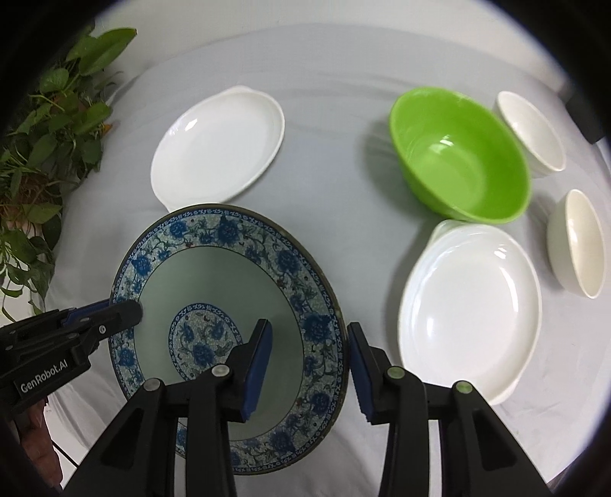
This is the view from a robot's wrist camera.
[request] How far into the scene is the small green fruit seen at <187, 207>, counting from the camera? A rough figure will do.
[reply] This photo doesn't show any small green fruit.
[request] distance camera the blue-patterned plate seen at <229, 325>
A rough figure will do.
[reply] roughly 13 cm
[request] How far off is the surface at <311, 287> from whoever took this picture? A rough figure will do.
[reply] roughly 11 cm
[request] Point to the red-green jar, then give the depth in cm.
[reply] No red-green jar in view, so I can't say.
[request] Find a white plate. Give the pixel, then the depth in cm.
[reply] <470, 310>, 15 cm
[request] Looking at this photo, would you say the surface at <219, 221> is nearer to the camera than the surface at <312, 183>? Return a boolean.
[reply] true
